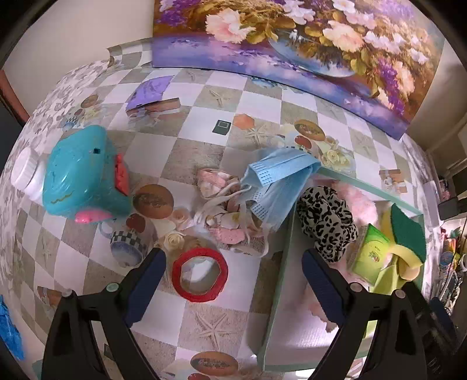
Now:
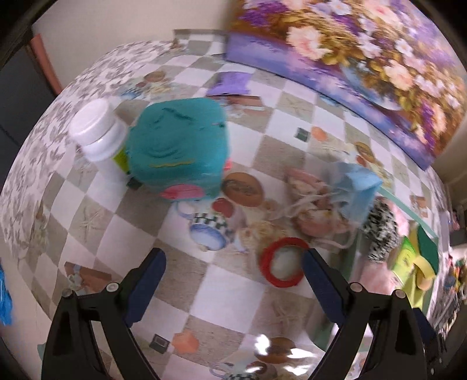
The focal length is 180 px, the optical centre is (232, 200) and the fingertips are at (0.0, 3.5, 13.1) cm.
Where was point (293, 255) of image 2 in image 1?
[208, 266]
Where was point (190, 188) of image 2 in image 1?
[95, 212]
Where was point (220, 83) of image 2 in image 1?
[134, 96]
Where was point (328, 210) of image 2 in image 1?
[237, 212]
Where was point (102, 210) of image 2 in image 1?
[53, 238]
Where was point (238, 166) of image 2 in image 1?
[148, 178]
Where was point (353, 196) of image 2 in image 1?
[262, 191]
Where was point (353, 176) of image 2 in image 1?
[260, 166]
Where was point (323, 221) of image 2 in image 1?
[232, 226]
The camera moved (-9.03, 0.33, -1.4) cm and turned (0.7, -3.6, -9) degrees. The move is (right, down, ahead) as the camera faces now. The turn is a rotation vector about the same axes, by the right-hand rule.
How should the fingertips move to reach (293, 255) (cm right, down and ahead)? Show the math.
In image 1: (208, 266)
Lens distortion: small
Corrected for the turn = (208, 266) rotated by (-0.7, 3.6, 9) degrees = (209, 264)
Parallax in x = 209 - 293 = -84 px
Pixels from centre = 209 - 232 = -23 px
Depth = (focal length * move right - pixels from centre * move ahead) / parallax = (180 * (-9.03) - (-23) * (-1.4)) / (-84) = (-1625.4 - 32.2) / (-84) = -1657.6 / (-84) = 19.7 cm
Right of the camera ~ 7.2 cm
Down from the camera ~ 6.5 cm
From the fingertips = (right, down, depth) - fingertips = (7.2, 6.5, 19.7) - (0.0, 3.5, 13.1) = (7.2, 3.0, 6.6) cm
Between the fingers? no
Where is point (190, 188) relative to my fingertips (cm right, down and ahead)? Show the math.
In image 1: (95, 212)
Lens distortion: too large to triangulate
Depth ~ 15.8 cm
Right of the camera = (x - centre x) * depth / focal length = (190 - 232) * 15.8 / 180 = -3.7 cm
Down from the camera = (y - centre y) * depth / focal length = (188 - 200) * 15.8 / 180 = -1.1 cm
From the fingertips = (right, down, depth) - fingertips = (-3.7, -1.1, 15.8) - (0.0, 3.5, 13.1) = (-3.7, -4.6, 2.7) cm
Between the fingers? no
